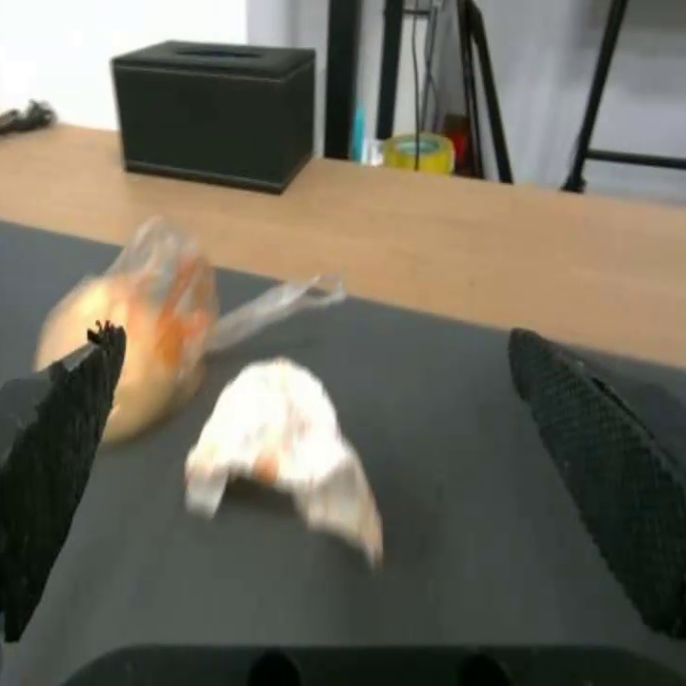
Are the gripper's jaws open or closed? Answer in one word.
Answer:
Open
What is the depth value of the black box at (x=216, y=115)?
Answer:
18.9 inches
Range to the tissue at (x=280, y=449)?
Answer:
7.8 inches
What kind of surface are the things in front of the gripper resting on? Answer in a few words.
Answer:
A dark grey mat
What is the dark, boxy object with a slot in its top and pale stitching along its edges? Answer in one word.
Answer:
Box
